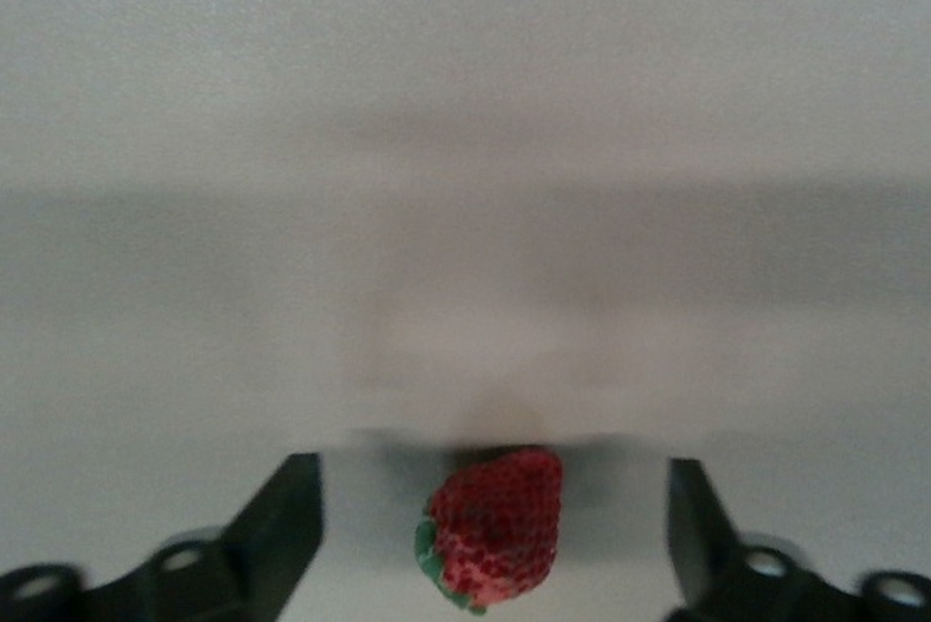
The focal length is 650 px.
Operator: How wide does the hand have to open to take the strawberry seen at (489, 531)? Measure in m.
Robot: 0.036 m
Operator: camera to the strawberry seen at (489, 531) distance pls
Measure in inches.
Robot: 5.9 in
